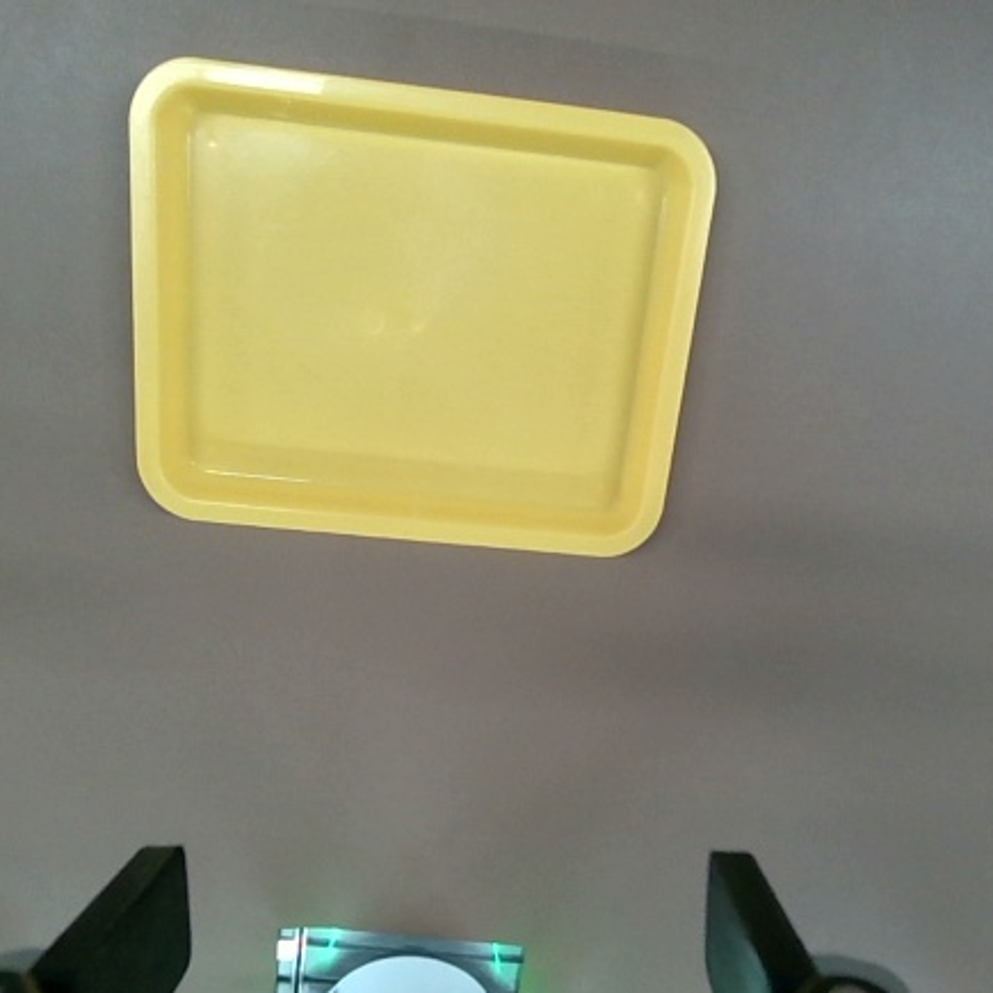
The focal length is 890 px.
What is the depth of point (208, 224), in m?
0.530
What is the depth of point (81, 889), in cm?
67.8
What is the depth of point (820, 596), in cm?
62.8
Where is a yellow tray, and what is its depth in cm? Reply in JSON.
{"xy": [416, 297], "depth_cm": 55.0}
